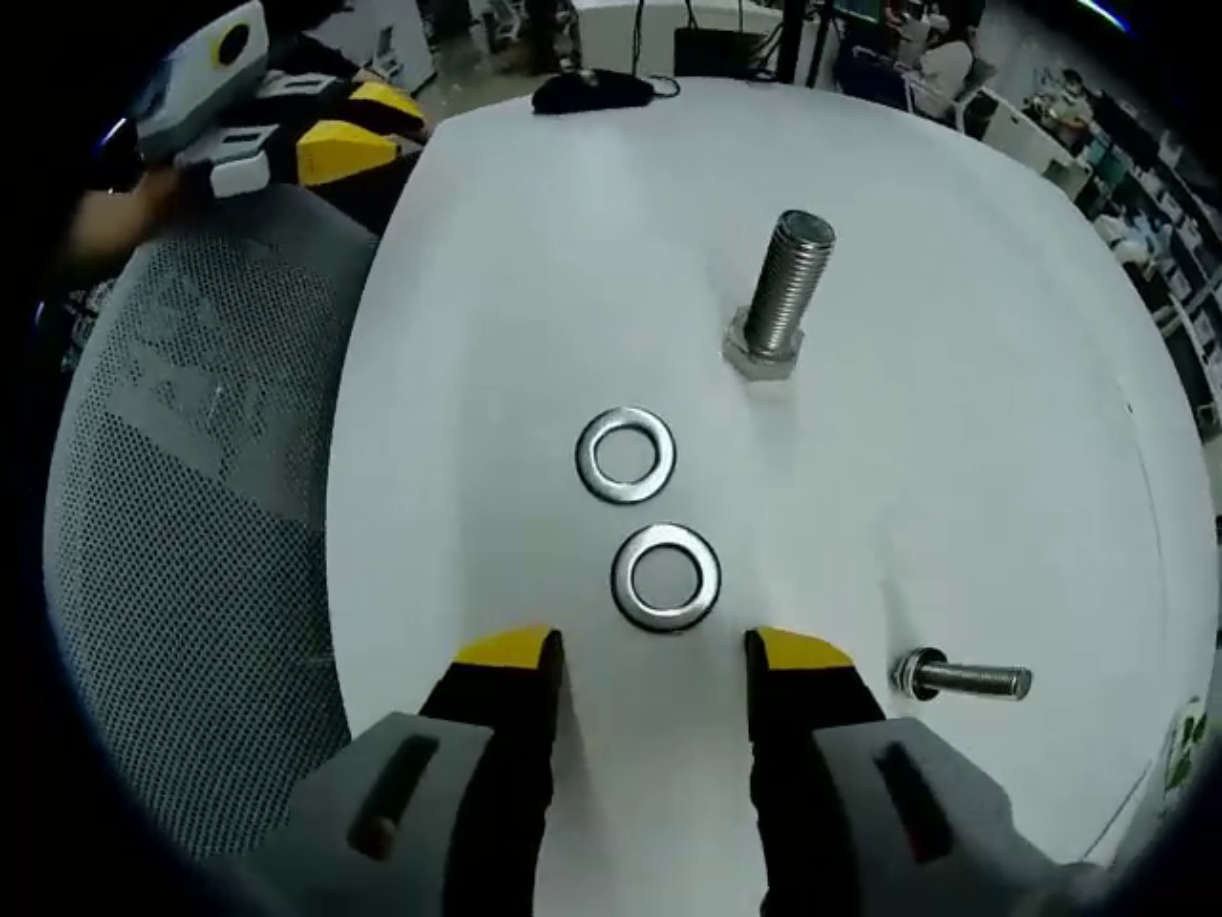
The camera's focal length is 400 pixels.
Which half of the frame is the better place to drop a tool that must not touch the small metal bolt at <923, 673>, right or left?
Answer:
Left.
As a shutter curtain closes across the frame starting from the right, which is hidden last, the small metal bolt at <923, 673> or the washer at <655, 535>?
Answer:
The washer.
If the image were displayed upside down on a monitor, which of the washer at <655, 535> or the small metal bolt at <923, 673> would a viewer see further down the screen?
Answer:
The washer.
